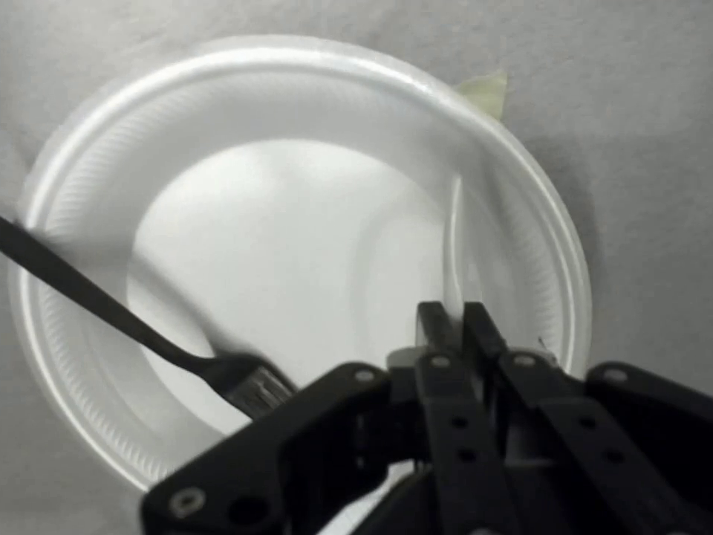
what is distance between the yellowish scrap located at <487, 95> and the black fork located at <70, 281>
Report lengths in centimetres.
Answer: 17.0cm
Is the distance from the camera to the black fork located at <70, 281> greater than the distance to the point at <347, 410>? Reply YES or NO.
Answer: YES
how far apart the point at <368, 380> and the point at <347, 410>
Report lengths in centimetres.
Answer: 1.0cm
